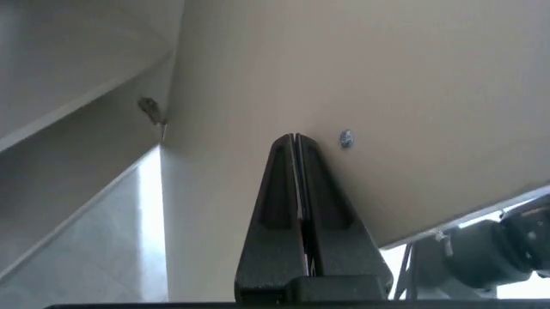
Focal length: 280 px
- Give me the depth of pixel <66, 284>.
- 56.1 cm
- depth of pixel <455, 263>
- 39.6 cm
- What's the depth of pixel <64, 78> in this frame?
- 35.9 cm
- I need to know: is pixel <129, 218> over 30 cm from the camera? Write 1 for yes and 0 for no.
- 1
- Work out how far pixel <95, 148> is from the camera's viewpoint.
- 60.0 cm
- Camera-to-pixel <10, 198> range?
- 49.2 cm
